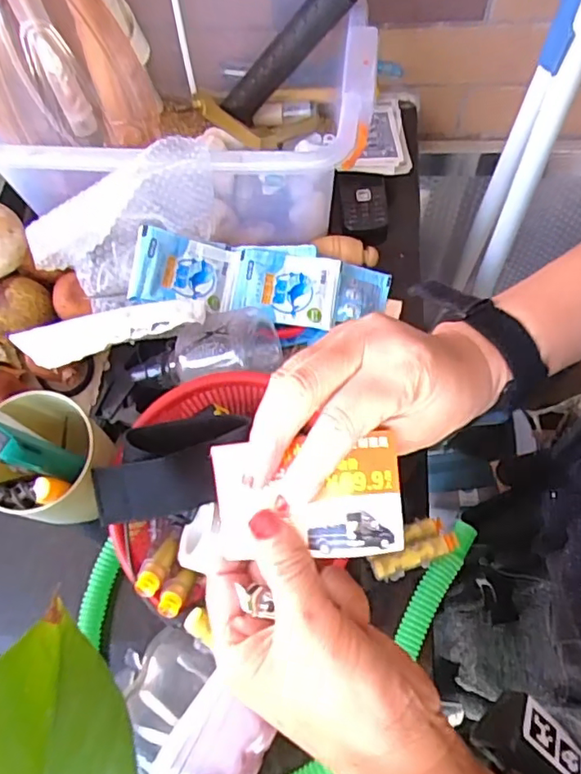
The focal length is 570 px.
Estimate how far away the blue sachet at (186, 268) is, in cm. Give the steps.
Edges: (132, 265), (232, 282)
Actual size ≈ 8.5 cm
Apparent size = √((232 - 132)² + (282 - 265)²) = 101 px
Depth = focal length × actual size / apparent size = 570 × 8.5 / 101 = 48.0 cm
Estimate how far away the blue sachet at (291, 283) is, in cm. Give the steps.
Edges: (234, 279), (336, 295)
Actual size ≈ 8.7 cm
Apparent size = √((336 - 234)² + (295 - 279)²) = 103 px
Depth = focal length × actual size / apparent size = 570 × 8.7 / 103 = 48.1 cm
